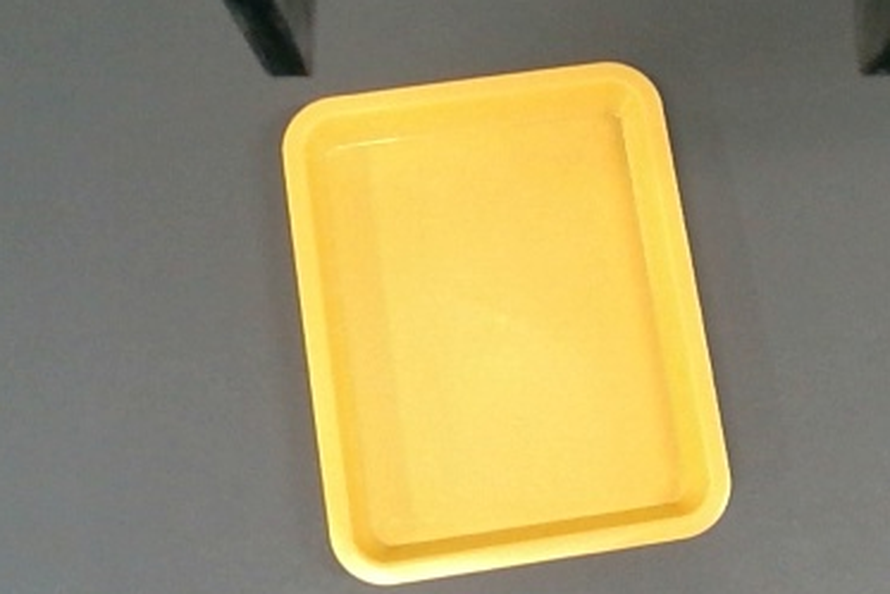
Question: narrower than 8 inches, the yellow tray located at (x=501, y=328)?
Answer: No

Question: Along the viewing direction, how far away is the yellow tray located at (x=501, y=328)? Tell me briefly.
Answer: Depth: 25.6 inches.

